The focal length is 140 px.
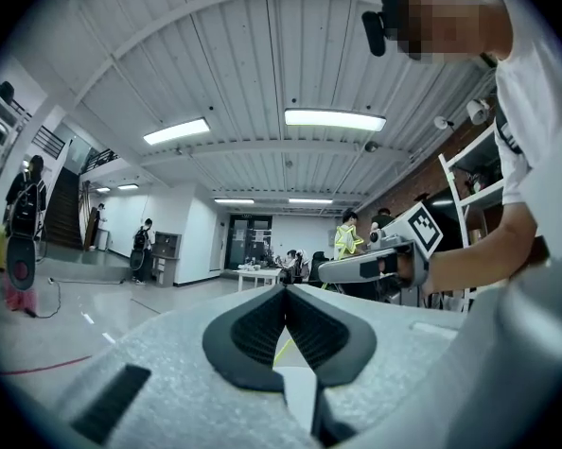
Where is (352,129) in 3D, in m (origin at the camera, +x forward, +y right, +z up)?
(1.864, 1.143, 1.507)

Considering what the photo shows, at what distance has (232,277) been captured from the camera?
4.769m

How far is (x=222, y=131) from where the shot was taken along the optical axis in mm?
2057

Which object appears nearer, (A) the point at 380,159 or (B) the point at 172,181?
(A) the point at 380,159

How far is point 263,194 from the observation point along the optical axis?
4.200 metres

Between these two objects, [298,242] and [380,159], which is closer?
[380,159]

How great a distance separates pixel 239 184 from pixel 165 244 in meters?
2.663

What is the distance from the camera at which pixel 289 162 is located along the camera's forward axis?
2.875 meters

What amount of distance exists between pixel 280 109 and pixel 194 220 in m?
3.471

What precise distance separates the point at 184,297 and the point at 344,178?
4.487 m

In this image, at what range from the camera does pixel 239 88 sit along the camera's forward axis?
1.330m

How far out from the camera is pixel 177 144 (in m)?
2.243

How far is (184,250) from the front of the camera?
331.5 centimetres

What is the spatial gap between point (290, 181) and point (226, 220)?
258.0 centimetres

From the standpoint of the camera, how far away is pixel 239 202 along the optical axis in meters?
4.245

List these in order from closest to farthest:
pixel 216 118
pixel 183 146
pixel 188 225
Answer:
pixel 216 118, pixel 183 146, pixel 188 225

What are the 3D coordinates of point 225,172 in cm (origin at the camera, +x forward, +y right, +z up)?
(333.5, -140.0, 130.1)

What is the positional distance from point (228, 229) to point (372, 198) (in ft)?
14.859

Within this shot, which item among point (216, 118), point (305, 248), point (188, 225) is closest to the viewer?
point (216, 118)

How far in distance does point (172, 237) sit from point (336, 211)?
15.969 ft

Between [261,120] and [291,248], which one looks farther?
[291,248]

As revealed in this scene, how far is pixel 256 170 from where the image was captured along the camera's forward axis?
3.238 metres

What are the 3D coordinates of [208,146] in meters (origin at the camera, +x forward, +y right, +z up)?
(2.317, -1.379, 1.470)
